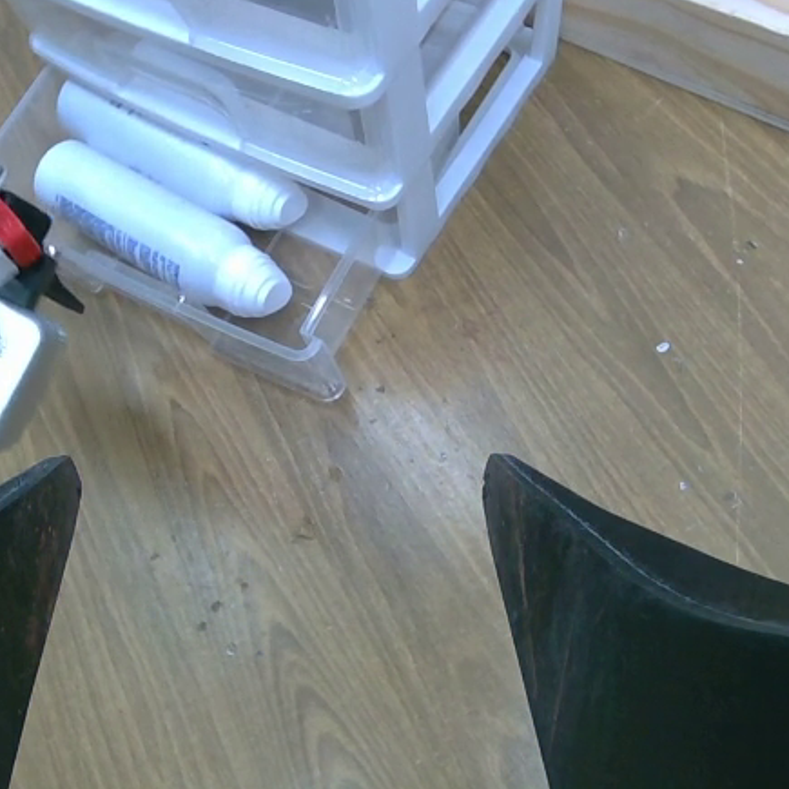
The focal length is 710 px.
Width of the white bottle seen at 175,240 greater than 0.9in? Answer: yes
